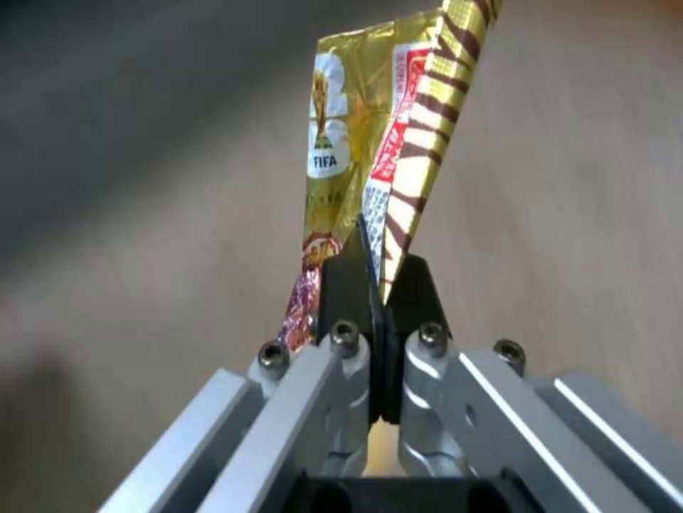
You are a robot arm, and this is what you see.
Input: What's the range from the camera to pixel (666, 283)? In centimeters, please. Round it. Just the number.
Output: 27
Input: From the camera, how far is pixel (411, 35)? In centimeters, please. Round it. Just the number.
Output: 14
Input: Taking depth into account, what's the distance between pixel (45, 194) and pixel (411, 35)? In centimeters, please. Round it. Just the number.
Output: 47
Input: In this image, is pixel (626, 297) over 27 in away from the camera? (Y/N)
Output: N
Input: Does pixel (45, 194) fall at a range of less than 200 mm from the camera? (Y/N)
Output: N
